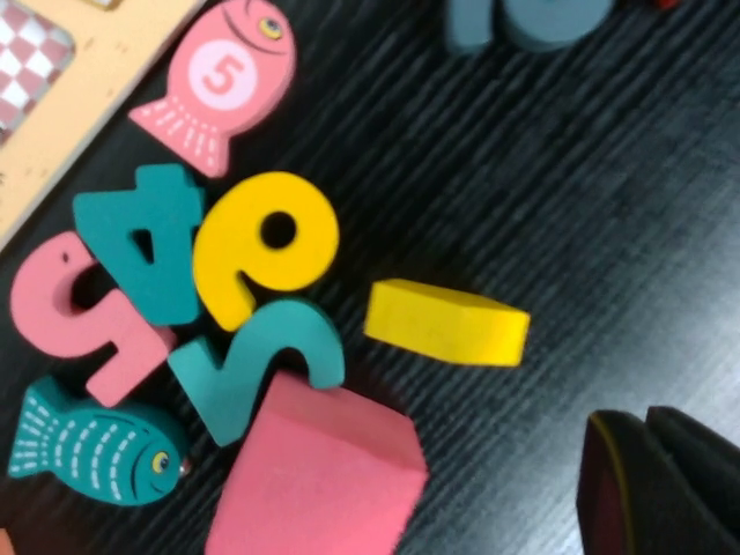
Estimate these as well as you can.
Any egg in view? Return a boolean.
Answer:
false
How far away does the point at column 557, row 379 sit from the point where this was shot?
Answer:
Maybe 176 mm.
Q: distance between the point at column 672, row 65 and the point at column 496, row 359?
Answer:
~84 mm
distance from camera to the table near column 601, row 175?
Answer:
I'd estimate 172 mm.
